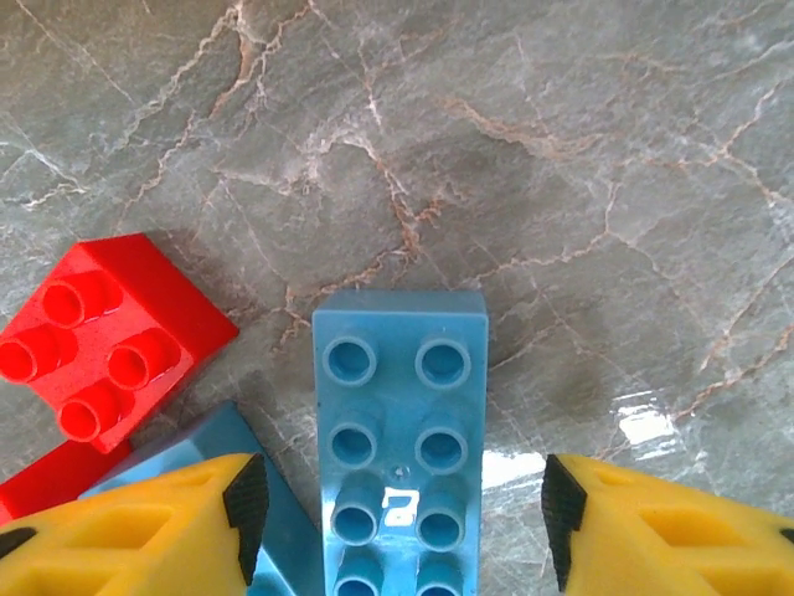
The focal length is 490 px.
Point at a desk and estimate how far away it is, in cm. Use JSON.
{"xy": [558, 149], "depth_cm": 9.5}
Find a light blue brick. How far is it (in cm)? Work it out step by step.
Position in the image: (400, 397)
Opposite edges: (318, 443), (483, 443)
Size in the image = 483 - 318 = 165 px
Real size ≈ 3.2 cm
Distance = focal length · real size / size in the image = 490 · 3.2 / 165 = 9.5 cm
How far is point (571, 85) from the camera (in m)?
0.09
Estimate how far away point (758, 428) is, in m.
0.10
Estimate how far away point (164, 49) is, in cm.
9.9
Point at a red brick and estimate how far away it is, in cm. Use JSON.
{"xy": [106, 342], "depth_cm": 9.4}
